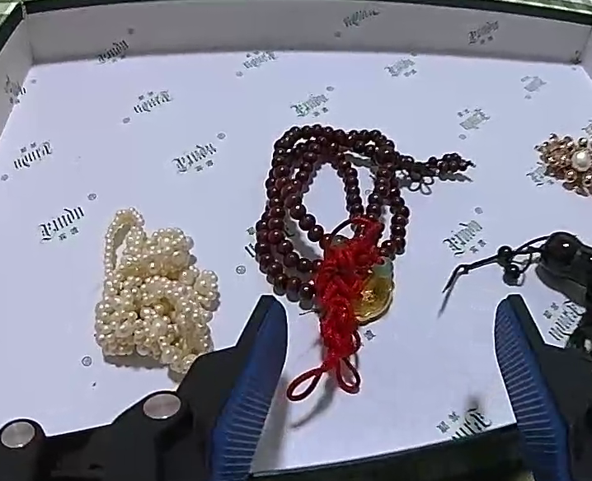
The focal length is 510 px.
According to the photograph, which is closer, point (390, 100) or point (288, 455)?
point (288, 455)

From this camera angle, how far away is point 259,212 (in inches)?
7.20

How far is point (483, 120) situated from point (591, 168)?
57mm

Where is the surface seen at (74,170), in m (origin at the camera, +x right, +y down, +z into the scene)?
(-0.089, -0.025, 0.188)

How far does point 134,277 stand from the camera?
147 mm

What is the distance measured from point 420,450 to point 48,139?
0.606 ft

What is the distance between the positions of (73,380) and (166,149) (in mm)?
99

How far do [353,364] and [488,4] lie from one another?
0.668 ft

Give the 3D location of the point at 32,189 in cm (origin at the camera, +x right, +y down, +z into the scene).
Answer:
(-10.5, -1.7, 18.0)

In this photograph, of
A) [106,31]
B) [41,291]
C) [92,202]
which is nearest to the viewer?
[41,291]

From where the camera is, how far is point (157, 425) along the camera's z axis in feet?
0.259

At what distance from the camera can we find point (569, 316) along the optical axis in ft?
0.528

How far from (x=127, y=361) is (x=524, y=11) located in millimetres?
259

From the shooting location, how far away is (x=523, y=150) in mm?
213

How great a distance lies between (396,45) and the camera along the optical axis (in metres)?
0.250

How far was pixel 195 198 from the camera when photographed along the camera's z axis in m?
0.184

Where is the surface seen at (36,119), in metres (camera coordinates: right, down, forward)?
(-0.119, -0.050, 0.204)

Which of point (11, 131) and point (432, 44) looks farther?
point (432, 44)

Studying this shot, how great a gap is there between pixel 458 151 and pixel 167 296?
136 millimetres

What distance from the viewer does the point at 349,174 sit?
19.1cm

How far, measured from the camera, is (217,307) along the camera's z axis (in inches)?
6.21

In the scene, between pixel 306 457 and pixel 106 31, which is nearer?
pixel 306 457

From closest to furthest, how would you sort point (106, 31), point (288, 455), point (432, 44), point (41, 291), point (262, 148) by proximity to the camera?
point (288, 455) → point (41, 291) → point (262, 148) → point (106, 31) → point (432, 44)
